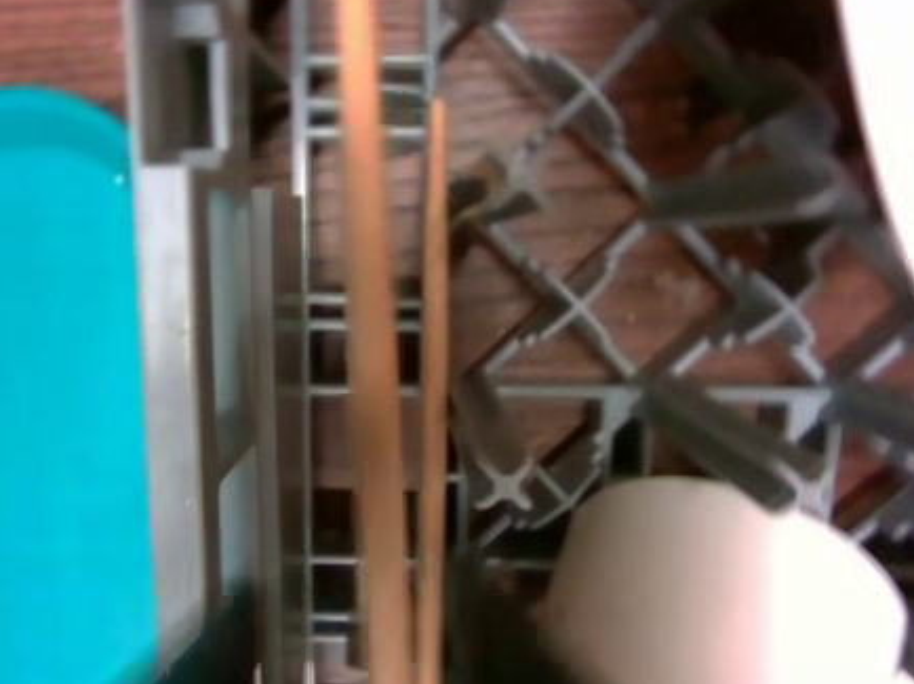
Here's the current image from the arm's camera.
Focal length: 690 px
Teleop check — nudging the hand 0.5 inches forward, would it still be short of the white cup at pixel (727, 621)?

yes

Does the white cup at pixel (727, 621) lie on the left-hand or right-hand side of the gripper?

right

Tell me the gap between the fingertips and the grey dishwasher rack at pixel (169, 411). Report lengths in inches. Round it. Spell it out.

two inches

